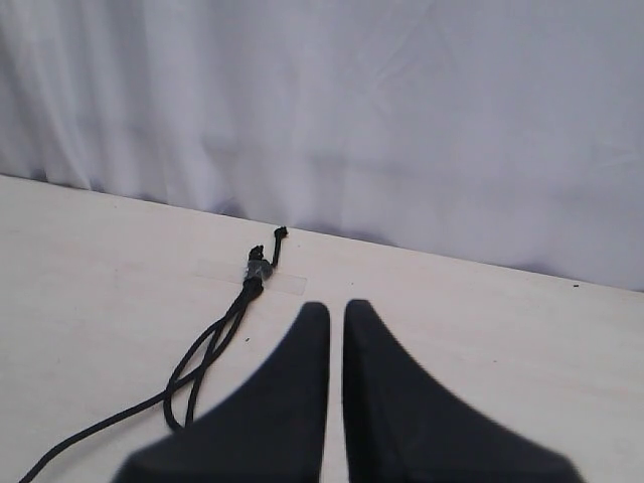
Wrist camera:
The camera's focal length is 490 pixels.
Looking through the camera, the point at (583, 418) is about 46.9 centimeters away.
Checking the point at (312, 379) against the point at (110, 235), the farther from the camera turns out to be the point at (110, 235).
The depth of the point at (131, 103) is 67.8 centimeters.
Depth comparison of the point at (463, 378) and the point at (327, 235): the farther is the point at (327, 235).
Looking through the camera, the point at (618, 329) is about 56.9 centimeters away.
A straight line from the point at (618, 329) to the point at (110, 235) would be 64.4 centimeters long.
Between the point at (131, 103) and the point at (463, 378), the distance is 54.2 centimeters.
